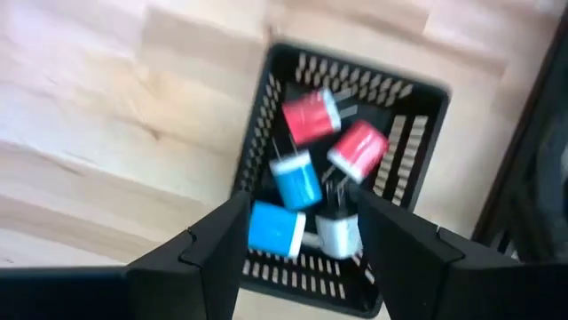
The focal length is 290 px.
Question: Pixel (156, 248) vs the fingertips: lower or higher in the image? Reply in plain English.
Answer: Pixel (156, 248) is lower in the image.

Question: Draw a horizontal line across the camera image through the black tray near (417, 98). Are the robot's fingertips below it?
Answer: Yes.

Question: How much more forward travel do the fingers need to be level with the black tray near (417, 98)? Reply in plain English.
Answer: The black tray near (417, 98): 0.097 m.

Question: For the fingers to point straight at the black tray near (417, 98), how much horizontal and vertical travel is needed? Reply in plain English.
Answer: 0.079 m to the right and 0.026 m up should do it.

